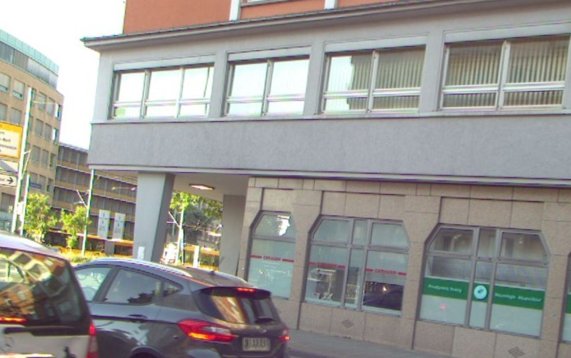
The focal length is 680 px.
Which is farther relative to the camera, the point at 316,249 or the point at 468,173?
the point at 316,249

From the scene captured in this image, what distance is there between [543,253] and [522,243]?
55 cm

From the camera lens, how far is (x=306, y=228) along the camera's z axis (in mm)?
18326

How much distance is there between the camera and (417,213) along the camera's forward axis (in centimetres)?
1648

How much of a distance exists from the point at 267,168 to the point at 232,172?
1.30m

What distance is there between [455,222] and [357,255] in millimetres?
2772

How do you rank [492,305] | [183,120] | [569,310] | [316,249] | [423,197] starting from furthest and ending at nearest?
[183,120] → [316,249] → [423,197] → [492,305] → [569,310]

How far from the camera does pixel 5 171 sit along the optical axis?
28.5m

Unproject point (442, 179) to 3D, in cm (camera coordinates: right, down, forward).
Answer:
(371, 0, 1595)

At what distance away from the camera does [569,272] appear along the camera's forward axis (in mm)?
14181

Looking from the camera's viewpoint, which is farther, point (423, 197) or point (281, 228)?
point (281, 228)

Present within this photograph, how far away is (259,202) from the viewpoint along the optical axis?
1938 centimetres

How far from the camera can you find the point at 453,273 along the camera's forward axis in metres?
16.3

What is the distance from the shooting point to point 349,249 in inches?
689

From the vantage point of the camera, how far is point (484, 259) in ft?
50.2

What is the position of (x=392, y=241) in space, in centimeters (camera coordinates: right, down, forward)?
(270, 150, 1680)

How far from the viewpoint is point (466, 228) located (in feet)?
51.7

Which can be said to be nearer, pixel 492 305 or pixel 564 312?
pixel 564 312

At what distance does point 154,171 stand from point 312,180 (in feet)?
18.7

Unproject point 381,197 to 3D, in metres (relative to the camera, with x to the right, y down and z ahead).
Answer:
(2.45, 0.44, 17.16)

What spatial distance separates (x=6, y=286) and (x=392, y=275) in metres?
13.6

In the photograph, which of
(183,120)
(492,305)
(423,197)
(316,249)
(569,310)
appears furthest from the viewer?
(183,120)

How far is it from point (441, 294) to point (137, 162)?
10892 millimetres
